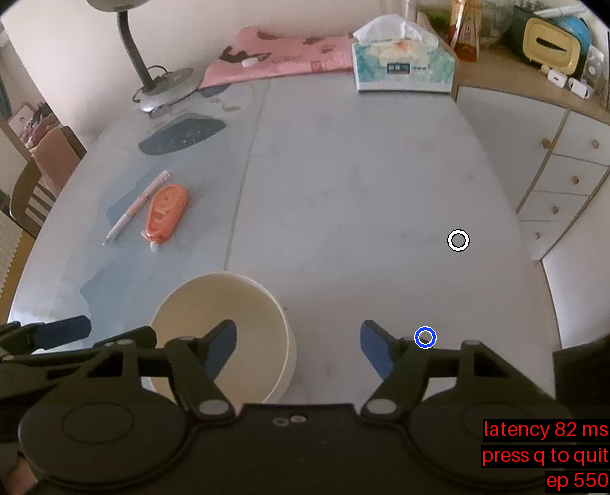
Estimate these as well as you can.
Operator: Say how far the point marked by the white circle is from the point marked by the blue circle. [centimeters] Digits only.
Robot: 10.4
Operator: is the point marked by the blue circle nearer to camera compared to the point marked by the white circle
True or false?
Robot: true
